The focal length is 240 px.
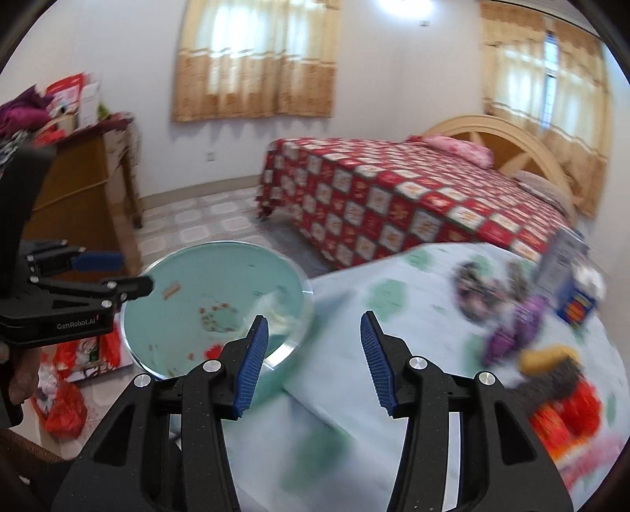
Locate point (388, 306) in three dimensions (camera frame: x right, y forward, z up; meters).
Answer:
(0.080, 0.242, -0.050)

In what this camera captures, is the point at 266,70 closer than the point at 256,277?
No

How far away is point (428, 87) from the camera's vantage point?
2.082 metres

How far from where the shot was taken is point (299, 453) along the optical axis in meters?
0.132

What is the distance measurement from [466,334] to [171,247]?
152.8 cm

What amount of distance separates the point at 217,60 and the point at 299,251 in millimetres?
1678

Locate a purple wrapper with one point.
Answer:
(512, 331)

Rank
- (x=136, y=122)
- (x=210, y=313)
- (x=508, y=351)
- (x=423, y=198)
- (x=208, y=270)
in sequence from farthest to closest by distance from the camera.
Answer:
(x=136, y=122) → (x=423, y=198) → (x=210, y=313) → (x=208, y=270) → (x=508, y=351)

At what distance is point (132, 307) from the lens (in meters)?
0.224

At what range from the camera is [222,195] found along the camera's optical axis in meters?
2.018

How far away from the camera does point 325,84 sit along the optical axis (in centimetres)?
196.2

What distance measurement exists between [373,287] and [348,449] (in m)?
0.183

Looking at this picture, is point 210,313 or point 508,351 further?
point 210,313

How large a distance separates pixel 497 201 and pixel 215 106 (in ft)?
6.602

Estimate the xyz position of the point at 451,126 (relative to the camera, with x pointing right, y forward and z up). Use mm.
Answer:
(1521, 2038, 1441)

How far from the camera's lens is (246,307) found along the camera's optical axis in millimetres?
394

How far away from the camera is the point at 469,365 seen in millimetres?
188

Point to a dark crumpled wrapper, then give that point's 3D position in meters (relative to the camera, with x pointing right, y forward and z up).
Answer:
(473, 292), at (0.203, 0.255, -0.042)

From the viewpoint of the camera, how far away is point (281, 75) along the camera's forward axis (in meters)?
1.680
